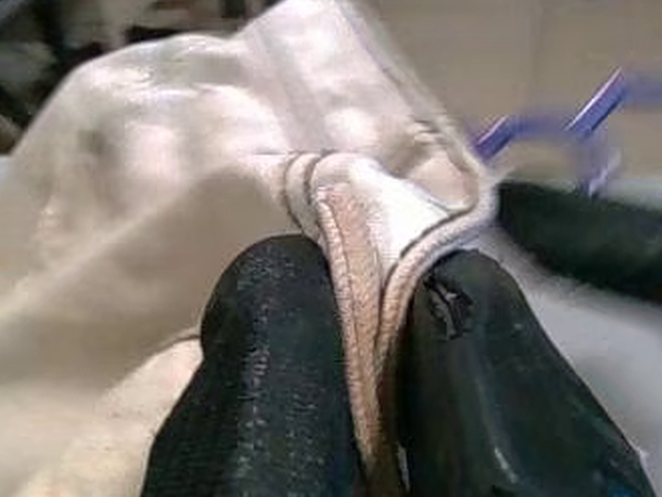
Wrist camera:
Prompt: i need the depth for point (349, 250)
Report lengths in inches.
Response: About 3.3 inches.

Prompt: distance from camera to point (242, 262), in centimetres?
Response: About 8.1 centimetres.

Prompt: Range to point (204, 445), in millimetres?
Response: About 62 millimetres.

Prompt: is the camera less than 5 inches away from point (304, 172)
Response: Yes.

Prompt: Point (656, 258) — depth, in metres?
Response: About 0.223 metres.

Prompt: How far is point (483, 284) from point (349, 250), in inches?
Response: About 0.6 inches.

